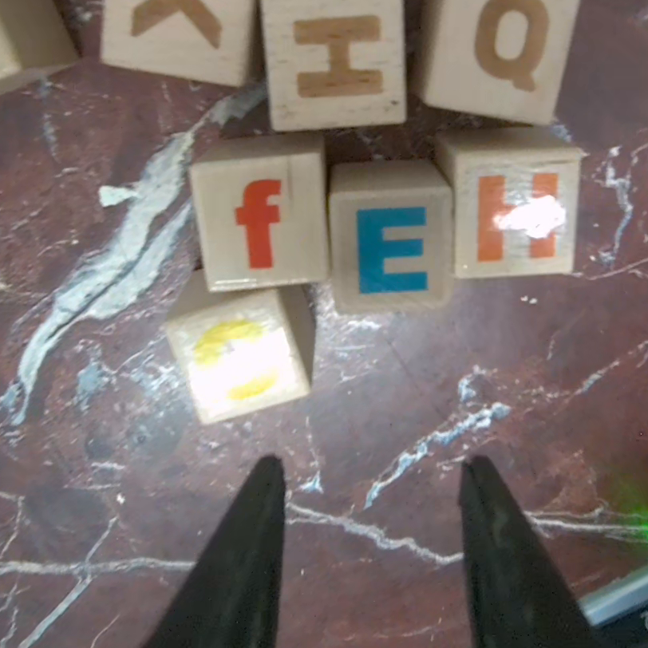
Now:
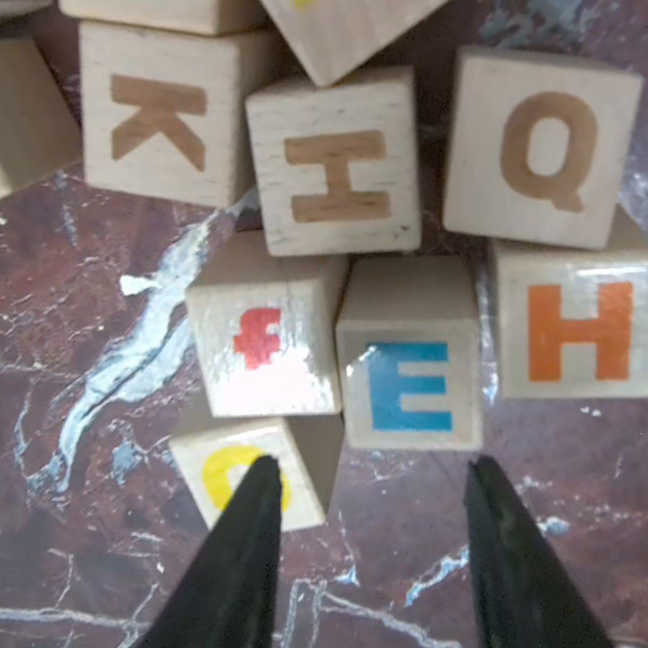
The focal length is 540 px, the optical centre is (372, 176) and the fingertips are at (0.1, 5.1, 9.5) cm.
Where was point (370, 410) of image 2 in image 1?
[357, 275]
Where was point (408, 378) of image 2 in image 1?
[391, 242]
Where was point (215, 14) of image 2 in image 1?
out of view
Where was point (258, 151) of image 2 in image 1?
[270, 31]
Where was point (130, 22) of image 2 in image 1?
out of view
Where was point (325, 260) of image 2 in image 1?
[322, 136]
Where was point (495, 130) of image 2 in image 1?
[472, 19]
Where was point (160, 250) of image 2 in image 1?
[142, 160]
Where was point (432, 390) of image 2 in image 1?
[411, 253]
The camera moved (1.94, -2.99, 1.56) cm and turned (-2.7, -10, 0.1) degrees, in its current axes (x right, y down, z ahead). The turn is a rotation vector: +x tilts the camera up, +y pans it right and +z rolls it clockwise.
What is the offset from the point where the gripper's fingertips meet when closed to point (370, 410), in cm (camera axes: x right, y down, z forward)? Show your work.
Match in image 1: (357, 275)
Lens distortion: small
Corrected for the turn = (357, 275) rotated by (2.7, 10, -0.1) degrees = (452, 250)
Parallax in y = 250 - 410 = -160 px
Pixels from centre = 250 - 176 = 74 px
Depth = (focal length * move down - pixels from centre * move ahead) / parallax = (540 * (-2.99) - 74 * 1.56) / (-160) = (-1614.6 - 115.44) / (-160) = -1730.04 / (-160) = 10.8 cm
Right of the camera ~ 0.0 cm
Down from the camera ~ 4.4 cm
From the fingertips = (right, down, depth) - fingertips = (0.0, 4.4, 10.8) - (0.1, 5.1, 9.5) = (-0.1, -0.7, 1.3) cm
Would closing now pinch that exact spot? maybe
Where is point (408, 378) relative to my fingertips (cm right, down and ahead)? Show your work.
Match in image 1: (391, 242)
Lens distortion: small
Corrected for the turn = (391, 242) rotated by (2.7, 10, -0.1) degrees = (487, 217)
Parallax in y = 217 - 378 = -161 px
Pixels from centre = 217 - 176 = 41 px
Depth = (focal length * move down - pixels from centre * move ahead) / parallax = (540 * (-2.99) - 41 * 1.56) / (-161) = (-1614.6 - 63.96) / (-161) = -1678.56 / (-161) = 10.4 cm
Right of the camera ~ 0.7 cm
Down from the camera ~ 3.6 cm
From the fingertips = (right, down, depth) - fingertips = (0.7, 3.6, 10.4) - (0.1, 5.1, 9.5) = (0.6, -1.5, 0.9) cm
Would closing now pinch that exact spot? maybe
